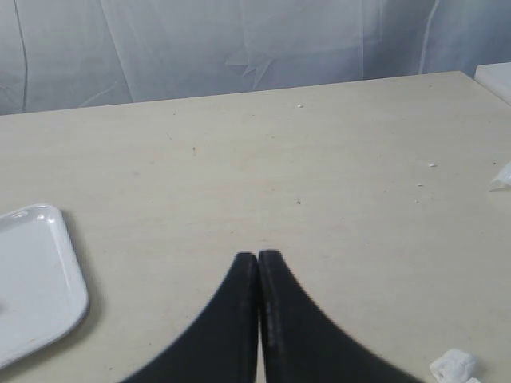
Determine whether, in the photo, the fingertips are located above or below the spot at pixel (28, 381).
Above.
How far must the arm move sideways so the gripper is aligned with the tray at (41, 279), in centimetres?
18.8 centimeters to the left.
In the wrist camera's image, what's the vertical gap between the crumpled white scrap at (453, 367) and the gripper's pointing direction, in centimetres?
12.7 centimeters down.
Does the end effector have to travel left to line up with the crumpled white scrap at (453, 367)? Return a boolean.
False
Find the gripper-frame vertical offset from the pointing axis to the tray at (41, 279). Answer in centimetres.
13.7 centimeters down.
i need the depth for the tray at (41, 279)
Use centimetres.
35.2 centimeters.
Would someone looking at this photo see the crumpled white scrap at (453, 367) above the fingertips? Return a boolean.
False.
